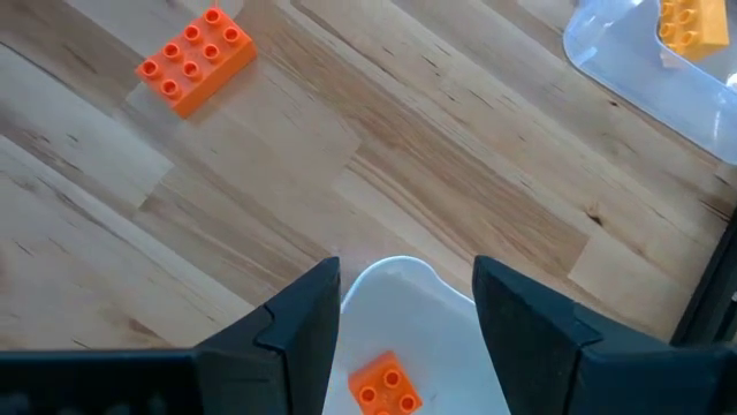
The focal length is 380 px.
* **the orange block at (188, 70) observed depth:** 22.0 cm
* **the yellow-orange block at (692, 30) distance to camera:** 25.7 cm
* **the orange block at (188, 70) long side:** 6.2 cm
